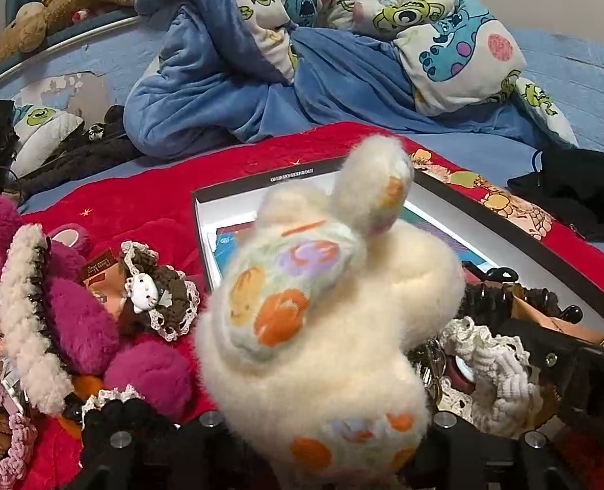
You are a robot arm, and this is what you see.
Which is at less depth: pixel x=241, y=46 or the cream plush bunny at x=326, y=317? Answer in a sentence.
=> The cream plush bunny at x=326, y=317 is nearer the lens.
Which is at less depth: pixel x=581, y=243 or the shallow black-rimmed box at x=525, y=251? Answer in a sentence.
=> The shallow black-rimmed box at x=525, y=251 is nearer the lens.
Which is at less depth: pixel x=180, y=174 or pixel x=374, y=254? Answer in a sentence.
=> Pixel x=374, y=254 is nearer the lens.
Which is at less depth: pixel x=188, y=137 or pixel x=176, y=213? Answer in a sentence.
=> Pixel x=176, y=213 is nearer the lens.
For this image, determine the depth of pixel x=409, y=342. Report lengths in cm. Tell me briefly.
=> 7.5 cm from the camera.
Please determine how far apart the shallow black-rimmed box at x=525, y=251 and the cream plush bunny at x=326, y=317 are. Report lengths in cm. Tell me briefly.
=> Somewhere around 20.2 cm.
